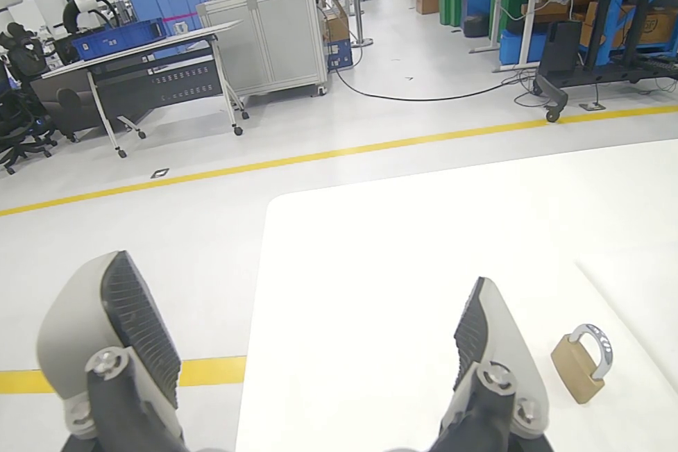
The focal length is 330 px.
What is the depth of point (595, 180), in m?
0.429
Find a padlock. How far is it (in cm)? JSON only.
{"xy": [580, 366], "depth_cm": 24.4}
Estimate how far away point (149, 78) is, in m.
2.834
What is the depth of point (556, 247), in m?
0.360
